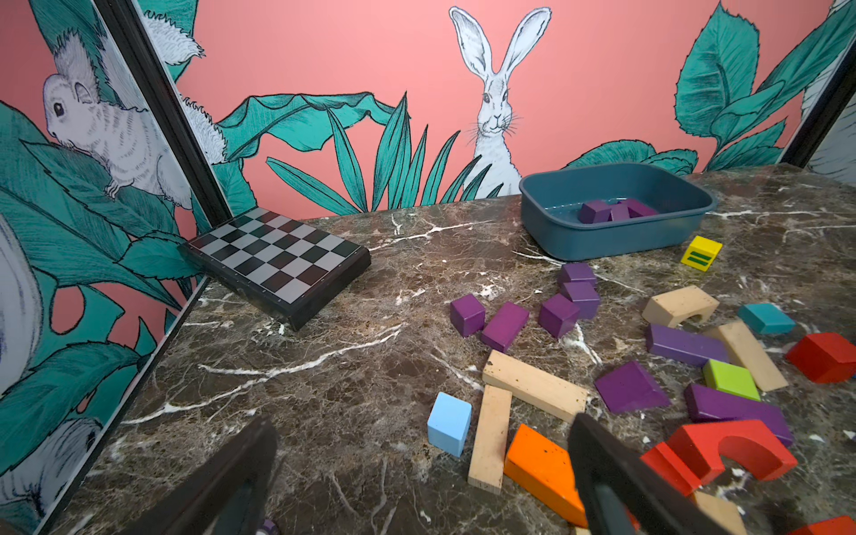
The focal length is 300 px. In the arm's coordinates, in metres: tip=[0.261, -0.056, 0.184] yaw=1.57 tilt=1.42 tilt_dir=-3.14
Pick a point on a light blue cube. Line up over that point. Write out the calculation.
Light blue cube: pixel (450, 417)
Spot straight below the gripper: below the picture
Gap right in the picture ≈ 0.017 m
Gap up in the picture ≈ 0.080 m
Picture right, in the arm's axes = (cos(yaw), sin(yaw)) = (cos(1.57), sin(1.57)) = (0.001, 1.000)
Picture up, in the arm's axes = (-sin(yaw), cos(yaw)) = (-1.000, 0.001)
Move = gap right × picture right + gap up × picture up = 0.017 × (0.001, 1.000) + 0.080 × (-1.000, 0.001) = (-0.080, 0.017) m
Target = tip + move = (0.261, -0.056) + (-0.080, 0.017) = (0.181, -0.039) m
Distance to move = √((-0.080)² + 0.017²) = 0.082 m
Lined up before moving (within 0.02 m)? 0.082 ≥ 0.02, so no
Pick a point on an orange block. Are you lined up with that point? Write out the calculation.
Orange block: pixel (539, 469)
Spot straight below the gripper: below the picture
Gap right in the picture ≈ 0.077 m
Gap up in the picture ≈ 0.043 m
Picture right, in the arm's axes = (cos(yaw), sin(yaw)) = (cos(1.57), sin(1.57)) = (0.001, 1.000)
Picture up, in the arm's axes = (-sin(yaw), cos(yaw)) = (-1.000, 0.001)
Move = gap right × picture right + gap up × picture up = 0.077 × (0.001, 1.000) + 0.043 × (-1.000, 0.001) = (-0.043, 0.077) m
Target = tip + move = (0.261, -0.056) + (-0.043, 0.077) = (0.218, 0.021) m
Distance to move = √((-0.043)² + 0.077²) = 0.088 m
Lined up (within 0.02 m)? 0.088 ≥ 0.02, so no
